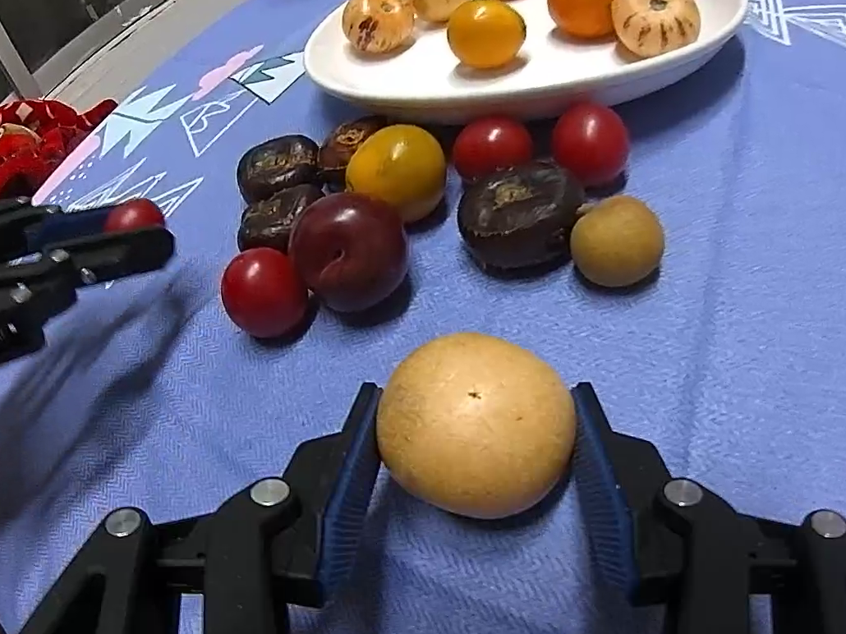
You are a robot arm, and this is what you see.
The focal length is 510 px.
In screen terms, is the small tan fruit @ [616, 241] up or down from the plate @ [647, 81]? down
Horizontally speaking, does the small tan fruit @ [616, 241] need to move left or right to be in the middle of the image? left
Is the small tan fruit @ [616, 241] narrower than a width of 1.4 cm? no
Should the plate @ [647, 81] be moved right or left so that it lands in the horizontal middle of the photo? left
